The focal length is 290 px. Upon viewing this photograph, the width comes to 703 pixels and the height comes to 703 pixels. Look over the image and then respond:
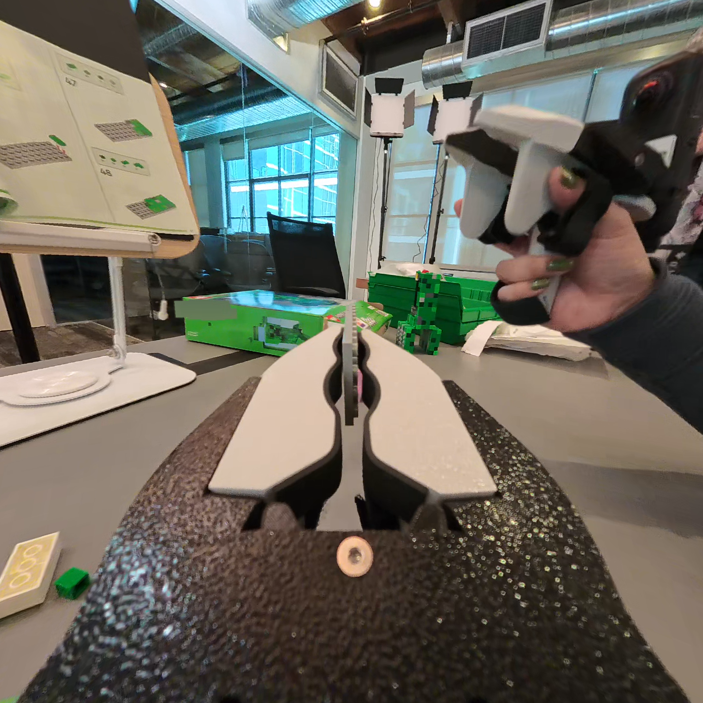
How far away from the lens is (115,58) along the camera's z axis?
33.1 centimetres

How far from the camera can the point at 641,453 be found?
0.949 ft

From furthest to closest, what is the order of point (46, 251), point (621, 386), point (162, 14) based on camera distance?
point (162, 14), point (621, 386), point (46, 251)

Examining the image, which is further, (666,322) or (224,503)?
(666,322)

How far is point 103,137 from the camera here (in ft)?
1.026

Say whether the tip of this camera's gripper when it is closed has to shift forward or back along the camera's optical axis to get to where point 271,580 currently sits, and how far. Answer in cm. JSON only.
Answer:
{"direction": "back", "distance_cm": 9.7}

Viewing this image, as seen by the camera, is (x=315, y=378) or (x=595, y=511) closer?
(x=315, y=378)

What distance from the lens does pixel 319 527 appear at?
18.5cm

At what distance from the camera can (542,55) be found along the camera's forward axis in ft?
8.717

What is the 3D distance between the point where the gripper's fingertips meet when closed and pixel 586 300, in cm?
18.7

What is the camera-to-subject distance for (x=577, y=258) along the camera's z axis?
20.6 cm

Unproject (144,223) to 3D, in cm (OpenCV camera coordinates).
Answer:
(-23.6, -14.6, 33.7)

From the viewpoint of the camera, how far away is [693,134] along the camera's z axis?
194 millimetres

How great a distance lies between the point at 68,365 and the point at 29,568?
329mm

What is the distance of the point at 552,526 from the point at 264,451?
0.063m

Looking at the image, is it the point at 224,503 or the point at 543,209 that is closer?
the point at 224,503

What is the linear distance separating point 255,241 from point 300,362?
13.822 feet

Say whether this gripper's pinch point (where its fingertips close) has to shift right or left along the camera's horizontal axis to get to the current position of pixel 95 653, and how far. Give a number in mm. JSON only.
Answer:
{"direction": "left", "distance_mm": 36}

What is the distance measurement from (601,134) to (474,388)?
1.008 ft

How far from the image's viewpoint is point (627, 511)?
0.215 m

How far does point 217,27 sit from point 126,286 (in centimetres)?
242.6

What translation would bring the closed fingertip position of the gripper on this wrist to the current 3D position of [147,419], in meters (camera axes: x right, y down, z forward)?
(-0.199, 0.075, 0.142)

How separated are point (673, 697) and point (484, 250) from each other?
446.9 cm

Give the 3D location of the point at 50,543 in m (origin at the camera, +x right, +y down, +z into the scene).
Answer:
(-0.156, 0.100, 0.153)

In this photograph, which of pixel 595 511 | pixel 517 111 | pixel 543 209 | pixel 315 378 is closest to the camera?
pixel 315 378

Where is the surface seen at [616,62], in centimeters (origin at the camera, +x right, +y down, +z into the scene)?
(255.7, -279.4, 285.1)

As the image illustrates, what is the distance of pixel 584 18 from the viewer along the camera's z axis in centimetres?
242.6
